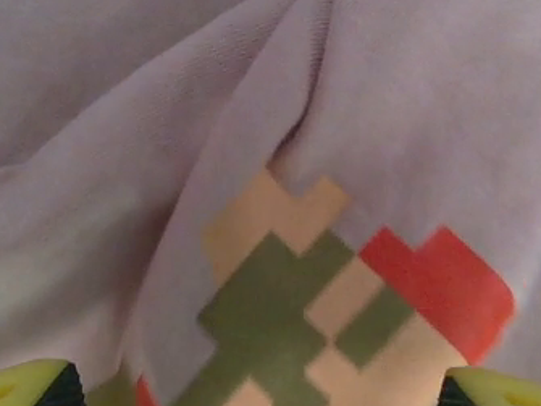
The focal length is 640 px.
further back: the spot at pixel (34, 266) or the spot at pixel (473, 389): the spot at pixel (34, 266)
the spot at pixel (310, 146) z-depth: 11 cm
range to the spot at pixel (165, 31): 13 cm
the spot at pixel (272, 401) distance to camera: 11 cm
range the spot at pixel (310, 146) to the spot at pixel (165, 31): 4 cm
